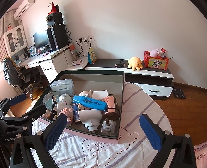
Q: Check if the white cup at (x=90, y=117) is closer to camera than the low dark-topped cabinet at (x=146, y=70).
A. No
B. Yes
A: B. Yes
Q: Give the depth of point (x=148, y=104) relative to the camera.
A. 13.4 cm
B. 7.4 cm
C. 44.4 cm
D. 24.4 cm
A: D. 24.4 cm
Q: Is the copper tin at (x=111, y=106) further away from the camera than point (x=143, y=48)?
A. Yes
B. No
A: B. No
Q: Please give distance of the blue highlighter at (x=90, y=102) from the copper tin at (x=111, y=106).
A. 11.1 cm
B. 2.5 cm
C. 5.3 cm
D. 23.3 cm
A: C. 5.3 cm
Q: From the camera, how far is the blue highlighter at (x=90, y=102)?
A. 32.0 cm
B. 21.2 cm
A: B. 21.2 cm
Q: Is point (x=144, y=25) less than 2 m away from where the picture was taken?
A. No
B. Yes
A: B. Yes
